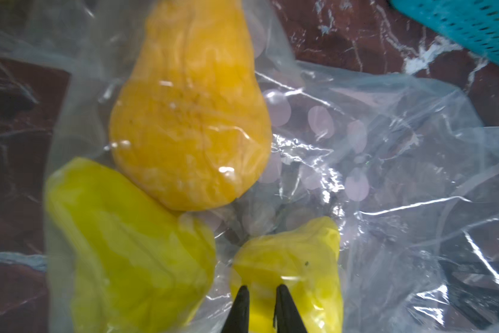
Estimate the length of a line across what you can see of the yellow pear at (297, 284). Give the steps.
Physical size ≈ 6.1 cm
Edge pixels: (230, 288), (340, 283)
Size in pixels = √((340 - 230)² + (288 - 283)²) = 110 px
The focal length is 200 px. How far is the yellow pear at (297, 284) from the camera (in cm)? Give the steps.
Distance = focal length × physical size / size in pixels = 200 × 6.1 / 110 = 11.1 cm
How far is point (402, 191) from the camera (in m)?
0.208
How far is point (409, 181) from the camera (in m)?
0.210
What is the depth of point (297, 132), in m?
0.158
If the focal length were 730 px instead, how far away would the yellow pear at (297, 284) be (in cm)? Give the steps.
Distance = focal length × physical size / size in pixels = 730 × 6.1 / 110 = 40.5 cm
